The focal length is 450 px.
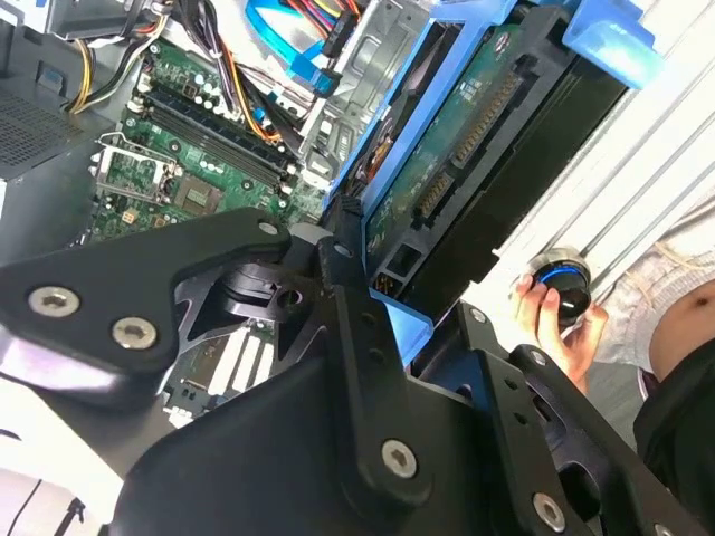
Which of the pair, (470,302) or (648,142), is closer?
(648,142)

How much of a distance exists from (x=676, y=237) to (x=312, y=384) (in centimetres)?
72.8

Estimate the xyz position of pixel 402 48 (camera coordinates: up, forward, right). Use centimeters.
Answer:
(18.6, 37.6, 4.0)

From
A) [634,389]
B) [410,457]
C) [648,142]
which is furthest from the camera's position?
[634,389]

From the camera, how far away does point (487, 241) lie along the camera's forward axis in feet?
0.386

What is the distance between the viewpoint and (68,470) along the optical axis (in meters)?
0.061

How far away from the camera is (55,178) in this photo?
0.352 meters

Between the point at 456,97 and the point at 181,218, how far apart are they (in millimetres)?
393

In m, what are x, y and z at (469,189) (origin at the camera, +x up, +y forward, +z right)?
(0.020, 0.113, 0.029)

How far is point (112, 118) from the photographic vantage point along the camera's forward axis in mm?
416

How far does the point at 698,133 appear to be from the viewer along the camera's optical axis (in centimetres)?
41.6

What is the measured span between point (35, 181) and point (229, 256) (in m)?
0.319

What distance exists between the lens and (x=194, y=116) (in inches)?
14.96

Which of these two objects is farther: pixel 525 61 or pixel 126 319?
pixel 525 61

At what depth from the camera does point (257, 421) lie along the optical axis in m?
0.065

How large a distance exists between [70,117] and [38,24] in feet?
0.549

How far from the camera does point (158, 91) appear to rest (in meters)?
0.381

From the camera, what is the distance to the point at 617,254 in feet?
1.592

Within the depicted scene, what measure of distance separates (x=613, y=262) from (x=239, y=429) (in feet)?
1.727

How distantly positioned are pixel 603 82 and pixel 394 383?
82 mm

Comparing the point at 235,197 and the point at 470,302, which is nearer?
the point at 235,197

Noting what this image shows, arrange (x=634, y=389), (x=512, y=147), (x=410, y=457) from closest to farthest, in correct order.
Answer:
(x=410, y=457) → (x=512, y=147) → (x=634, y=389)

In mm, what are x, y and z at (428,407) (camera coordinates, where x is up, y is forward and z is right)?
(-27, 84, 14)
